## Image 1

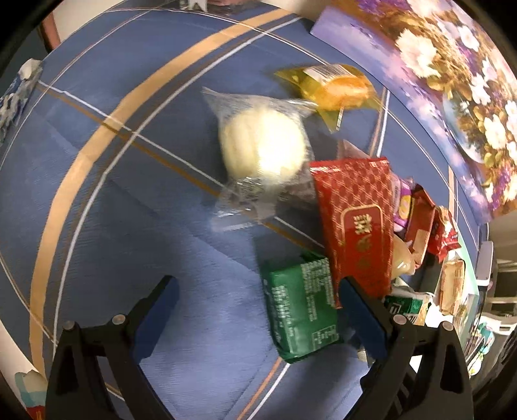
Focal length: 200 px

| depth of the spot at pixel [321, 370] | 0.137 metres. |
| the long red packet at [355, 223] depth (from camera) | 0.124 metres. |
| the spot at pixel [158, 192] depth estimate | 0.129 metres. |
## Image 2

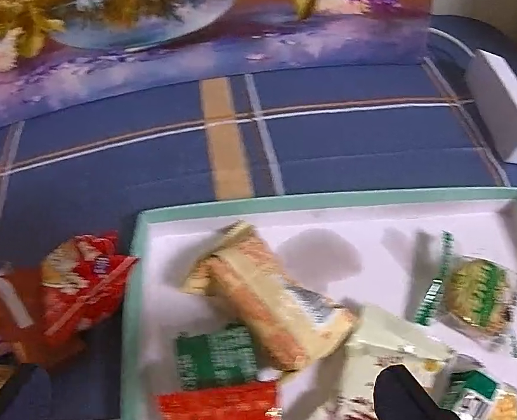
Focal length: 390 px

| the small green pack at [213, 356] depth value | 0.196 metres. |
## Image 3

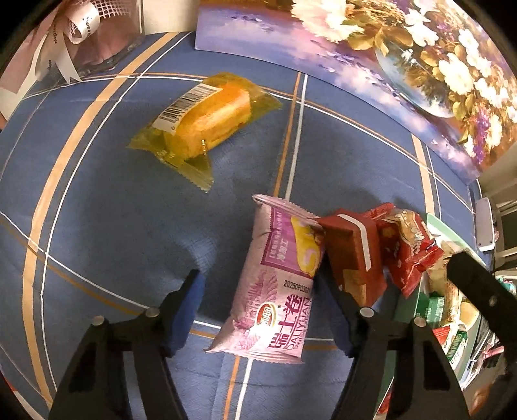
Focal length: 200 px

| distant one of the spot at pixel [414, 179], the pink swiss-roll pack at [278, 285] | The spot at pixel [414, 179]. |
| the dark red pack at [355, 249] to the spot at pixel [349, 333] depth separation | 0.044 metres. |
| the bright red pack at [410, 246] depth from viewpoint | 0.113 metres. |
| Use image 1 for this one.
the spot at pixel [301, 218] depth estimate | 0.151 metres. |
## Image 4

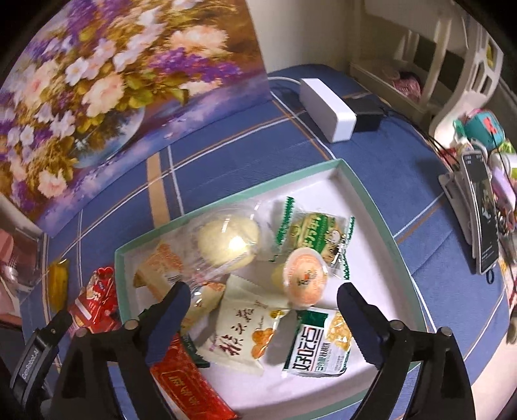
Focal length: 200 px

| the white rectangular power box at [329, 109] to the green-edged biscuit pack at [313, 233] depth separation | 0.030 metres. |
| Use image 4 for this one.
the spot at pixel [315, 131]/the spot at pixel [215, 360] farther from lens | The spot at pixel [315, 131]. |
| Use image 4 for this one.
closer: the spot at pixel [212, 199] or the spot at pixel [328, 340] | The spot at pixel [328, 340]. |
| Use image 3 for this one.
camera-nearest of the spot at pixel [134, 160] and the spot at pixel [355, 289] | The spot at pixel [355, 289]. |
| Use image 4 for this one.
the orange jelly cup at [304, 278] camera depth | 0.149 metres. |
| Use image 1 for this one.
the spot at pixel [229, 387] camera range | 0.119 metres. |
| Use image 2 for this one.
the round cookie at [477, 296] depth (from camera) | 0.217 metres. |
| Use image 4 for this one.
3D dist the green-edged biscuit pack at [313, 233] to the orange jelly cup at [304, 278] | 0.047 metres. |
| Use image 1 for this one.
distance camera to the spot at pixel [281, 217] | 0.147 metres. |
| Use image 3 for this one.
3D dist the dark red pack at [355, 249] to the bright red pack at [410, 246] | 0.053 metres. |
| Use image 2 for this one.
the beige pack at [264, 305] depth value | 0.196 metres. |
